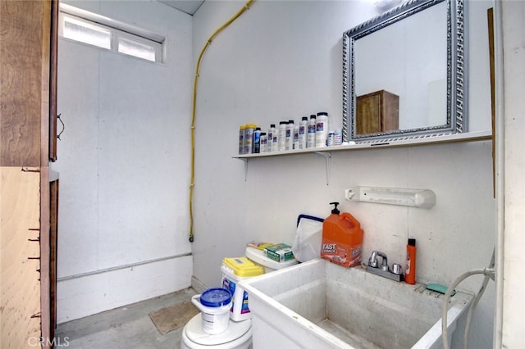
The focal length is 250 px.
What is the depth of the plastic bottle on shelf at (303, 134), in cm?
146.3
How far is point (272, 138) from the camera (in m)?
1.67
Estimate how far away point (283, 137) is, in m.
1.58
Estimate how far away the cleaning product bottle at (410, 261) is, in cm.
106.3
